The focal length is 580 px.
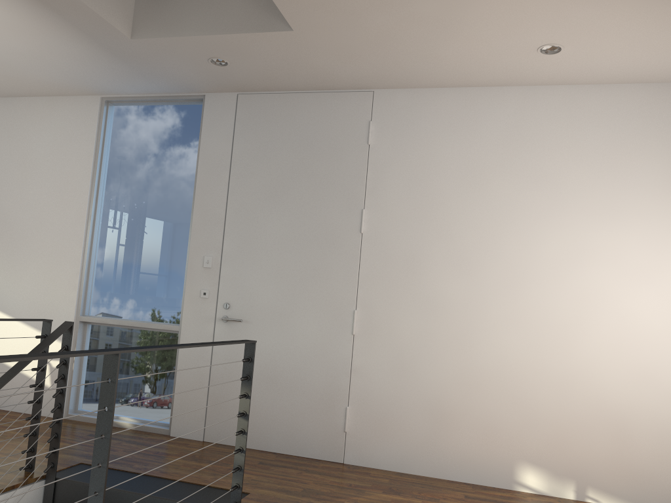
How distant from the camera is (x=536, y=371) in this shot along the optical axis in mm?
3086

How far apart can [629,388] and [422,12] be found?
6.91 ft

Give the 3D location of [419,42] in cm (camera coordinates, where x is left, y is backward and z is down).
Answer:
(-41, -283, -109)

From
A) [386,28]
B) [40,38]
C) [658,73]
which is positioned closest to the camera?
[386,28]

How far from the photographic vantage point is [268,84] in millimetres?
3536

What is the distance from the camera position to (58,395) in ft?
8.84

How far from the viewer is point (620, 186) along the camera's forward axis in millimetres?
3062

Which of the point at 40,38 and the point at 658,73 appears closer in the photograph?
the point at 658,73

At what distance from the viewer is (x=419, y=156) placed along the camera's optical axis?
3.36 m

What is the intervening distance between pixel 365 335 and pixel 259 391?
732 mm

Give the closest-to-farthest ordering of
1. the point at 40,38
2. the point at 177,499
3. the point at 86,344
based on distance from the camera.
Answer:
1. the point at 177,499
2. the point at 40,38
3. the point at 86,344

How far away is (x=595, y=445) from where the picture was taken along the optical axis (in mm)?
2980

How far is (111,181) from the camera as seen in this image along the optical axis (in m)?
3.98

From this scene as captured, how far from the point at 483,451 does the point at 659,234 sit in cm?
146

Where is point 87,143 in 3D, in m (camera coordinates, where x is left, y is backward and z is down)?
(1.70, -3.98, -0.84)

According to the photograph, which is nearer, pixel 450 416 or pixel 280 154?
pixel 450 416

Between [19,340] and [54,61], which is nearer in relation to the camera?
[54,61]

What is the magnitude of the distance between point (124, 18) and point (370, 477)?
8.95 feet

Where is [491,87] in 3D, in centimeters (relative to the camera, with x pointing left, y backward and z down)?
(-89, -329, -102)

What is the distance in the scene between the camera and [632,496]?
2.91m

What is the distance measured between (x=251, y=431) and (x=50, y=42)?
248 centimetres

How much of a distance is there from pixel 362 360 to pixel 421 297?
0.50 meters

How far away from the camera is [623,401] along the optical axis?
2.96 meters
